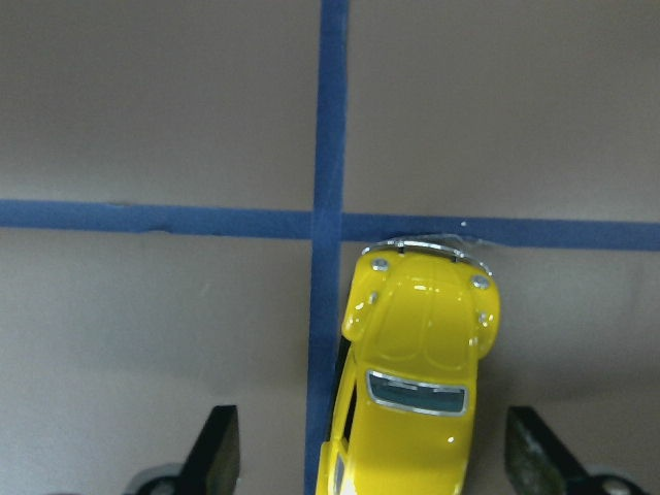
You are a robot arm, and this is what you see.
In image space, the end effector points at the car at (420, 325) after moving up.
With respect to the fingers, the car at (420, 325) is located on the right.
